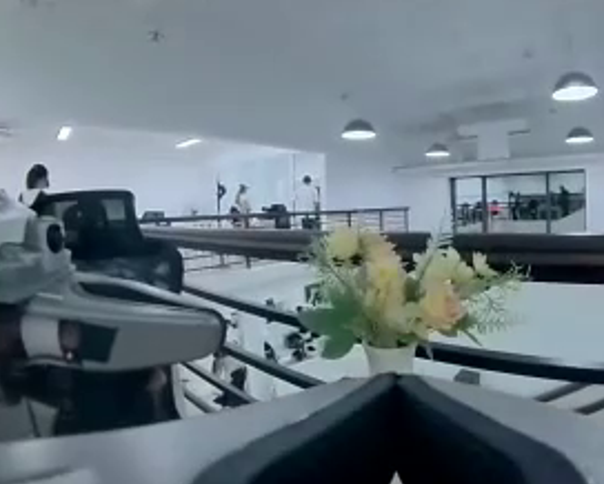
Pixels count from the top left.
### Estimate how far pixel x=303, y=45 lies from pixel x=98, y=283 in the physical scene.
428.1 cm

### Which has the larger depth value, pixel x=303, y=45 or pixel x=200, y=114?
pixel x=200, y=114

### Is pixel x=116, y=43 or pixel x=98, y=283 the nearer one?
pixel x=98, y=283

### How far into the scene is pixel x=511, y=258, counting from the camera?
46.2 cm

